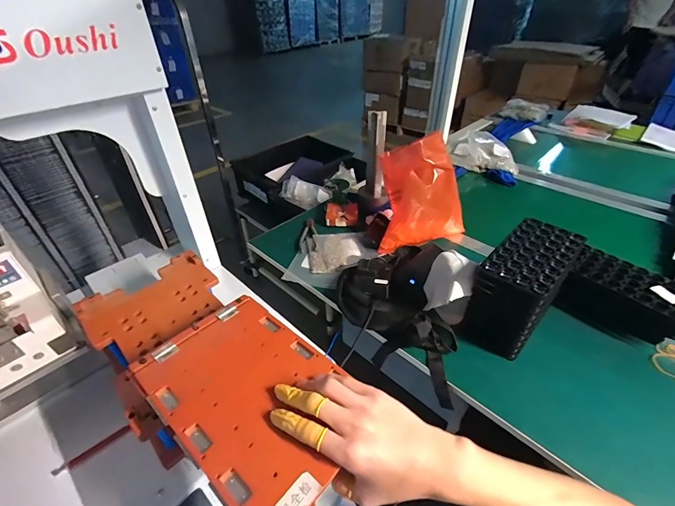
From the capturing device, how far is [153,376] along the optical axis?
0.374m

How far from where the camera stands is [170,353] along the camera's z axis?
395 millimetres

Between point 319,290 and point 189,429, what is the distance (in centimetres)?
40.1

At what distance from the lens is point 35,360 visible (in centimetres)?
46.1

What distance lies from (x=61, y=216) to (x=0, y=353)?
918 millimetres

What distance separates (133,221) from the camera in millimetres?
1604

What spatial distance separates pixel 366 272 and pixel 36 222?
1.144 metres

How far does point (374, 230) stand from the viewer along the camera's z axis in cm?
87.0

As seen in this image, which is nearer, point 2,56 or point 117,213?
point 2,56

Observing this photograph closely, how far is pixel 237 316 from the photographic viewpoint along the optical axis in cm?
44.4

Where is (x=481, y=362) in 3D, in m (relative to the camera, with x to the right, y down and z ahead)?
(0.241, 0.185, 0.565)

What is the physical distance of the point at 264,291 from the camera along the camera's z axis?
65.17 inches

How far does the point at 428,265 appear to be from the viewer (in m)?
0.674

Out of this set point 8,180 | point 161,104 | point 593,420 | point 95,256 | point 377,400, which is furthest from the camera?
point 95,256

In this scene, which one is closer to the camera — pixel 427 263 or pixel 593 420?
pixel 593 420

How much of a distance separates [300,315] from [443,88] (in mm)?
1138

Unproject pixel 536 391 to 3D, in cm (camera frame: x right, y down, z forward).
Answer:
(31.4, 21.9, 53.2)

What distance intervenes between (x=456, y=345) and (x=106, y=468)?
1.777 feet

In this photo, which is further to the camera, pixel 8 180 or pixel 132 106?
pixel 8 180

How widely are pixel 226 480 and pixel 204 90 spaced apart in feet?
4.322

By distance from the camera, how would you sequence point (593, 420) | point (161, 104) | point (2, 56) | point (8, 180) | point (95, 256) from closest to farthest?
point (2, 56) < point (593, 420) < point (161, 104) < point (8, 180) < point (95, 256)

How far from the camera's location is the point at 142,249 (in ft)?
4.697

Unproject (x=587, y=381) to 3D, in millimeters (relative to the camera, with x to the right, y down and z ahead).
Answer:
(397, 204, 535)
